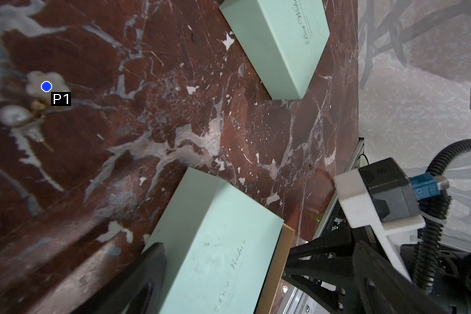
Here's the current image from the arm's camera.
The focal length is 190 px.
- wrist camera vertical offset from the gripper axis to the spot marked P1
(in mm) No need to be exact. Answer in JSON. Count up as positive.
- {"up_mm": 73}
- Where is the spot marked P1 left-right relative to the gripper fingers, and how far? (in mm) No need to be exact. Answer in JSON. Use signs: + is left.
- {"left_mm": 86}
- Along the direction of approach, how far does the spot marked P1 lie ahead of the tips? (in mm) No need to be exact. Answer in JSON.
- {"value_mm": 16}
